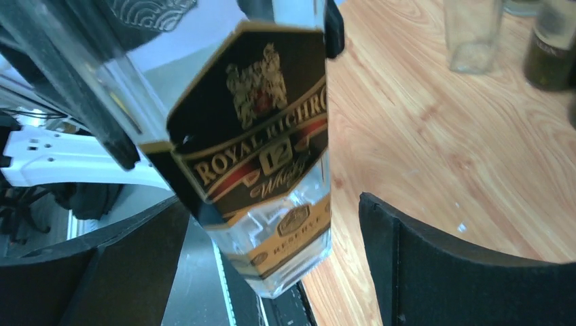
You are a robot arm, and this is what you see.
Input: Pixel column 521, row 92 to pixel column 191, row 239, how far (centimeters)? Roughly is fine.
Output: 58
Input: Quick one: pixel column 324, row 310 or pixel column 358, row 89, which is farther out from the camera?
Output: pixel column 358, row 89
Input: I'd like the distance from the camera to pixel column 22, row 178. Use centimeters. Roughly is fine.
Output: 33
